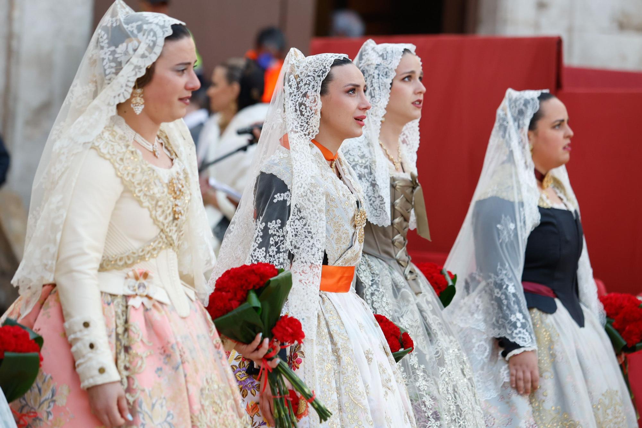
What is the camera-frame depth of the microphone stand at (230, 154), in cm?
1039.1
